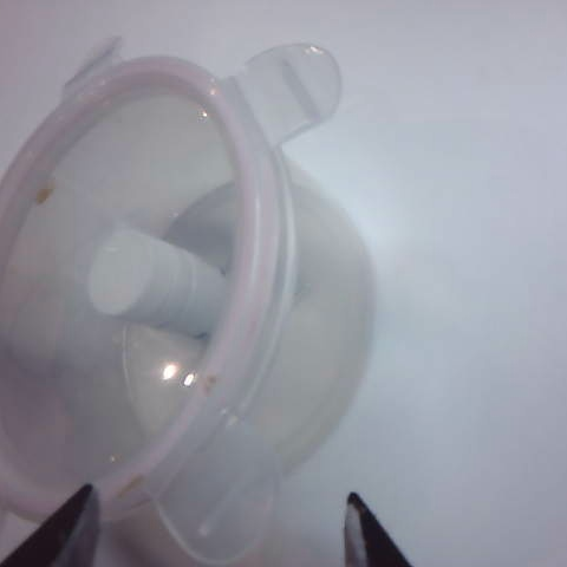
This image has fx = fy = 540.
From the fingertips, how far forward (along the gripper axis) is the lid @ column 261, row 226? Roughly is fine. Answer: 6 centimeters.
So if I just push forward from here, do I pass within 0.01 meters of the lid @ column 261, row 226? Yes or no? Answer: no
